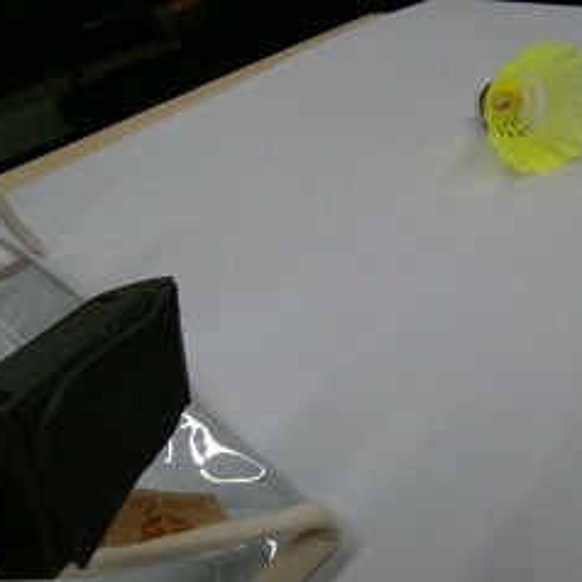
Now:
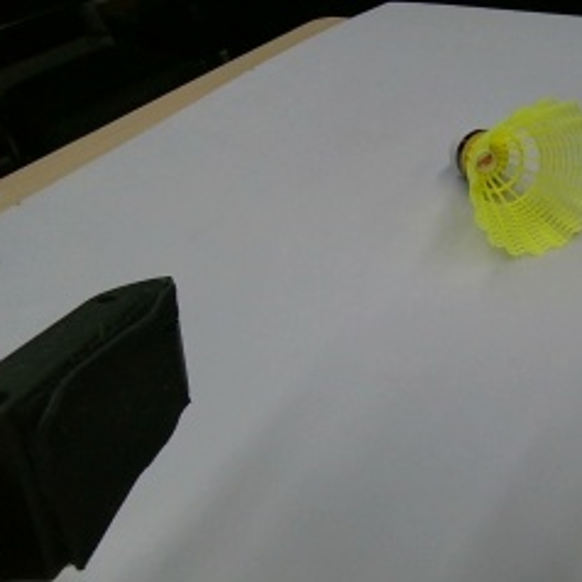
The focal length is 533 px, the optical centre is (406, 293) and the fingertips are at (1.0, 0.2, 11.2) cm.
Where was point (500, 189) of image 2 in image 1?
[514, 128]
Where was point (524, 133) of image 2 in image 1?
[535, 79]
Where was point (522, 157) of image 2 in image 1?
[534, 102]
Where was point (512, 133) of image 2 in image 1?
[525, 80]
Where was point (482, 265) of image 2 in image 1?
[495, 181]
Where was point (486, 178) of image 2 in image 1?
[503, 119]
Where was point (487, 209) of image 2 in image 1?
[502, 141]
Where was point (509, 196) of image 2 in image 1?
[522, 133]
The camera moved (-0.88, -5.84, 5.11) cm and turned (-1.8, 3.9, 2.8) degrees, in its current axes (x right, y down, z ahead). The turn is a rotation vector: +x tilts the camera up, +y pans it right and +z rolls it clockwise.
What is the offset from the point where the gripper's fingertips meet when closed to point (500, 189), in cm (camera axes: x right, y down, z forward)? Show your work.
In image 1: (514, 128)
Lens distortion: small
Corrected for the turn = (514, 128) rotated by (1.8, -3.9, -2.8) degrees = (469, 107)
Parallax in y = 107 - 189 = -82 px
Pixels from centre = 107 - 293 = -186 px
Depth = (focal length × move down - pixels from centre × move ahead) / parallax = (533 × (-5.84) - (-186) × 5.11) / (-82) = (-3112.72 - (-950.46)) / (-82) = -2162.26 / (-82) = 26.4 cm
Right of the camera = (x - centre x) × depth / focal length = (500 - 406) × 26.4 / 533 = 4.7 cm
Down from the camera = (y - centre y) × depth / focal length = (189 - 293) × 26.4 / 533 = -5.2 cm
Offset = (right, down, depth) - fingertips = (4.7, -5.2, 26.4) - (1.0, 0.2, 11.2) = (3.7, -5.4, 15.2) cm
If I closed now, would that point be between the fingertips? no
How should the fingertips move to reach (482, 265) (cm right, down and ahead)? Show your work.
In image 1: (495, 181)
Lens distortion: small
Corrected for the turn = (495, 181) rotated by (1.8, -3.9, -2.8) degrees = (453, 161)
Parallax in y = 161 - 265 = -104 px
Pixels from centre = 161 - 293 = -132 px
Depth = (focal length × move down - pixels from centre × move ahead) / parallax = (533 × (-5.84) - (-132) × 5.11) / (-104) = (-3112.72 - (-674.52)) / (-104) = -2438.2 / (-104) = 23.4 cm
Right of the camera = (x - centre x) × depth / focal length = (482 - 406) × 23.4 / 533 = 3.3 cm
Down from the camera = (y - centre y) × depth / focal length = (265 - 293) × 23.4 / 533 = -1.2 cm
Offset = (right, down, depth) - fingertips = (3.3, -1.2, 23.4) - (1.0, 0.2, 11.2) = (2.3, -1.4, 12.2) cm
If I closed now, would that point be between the fingertips? no
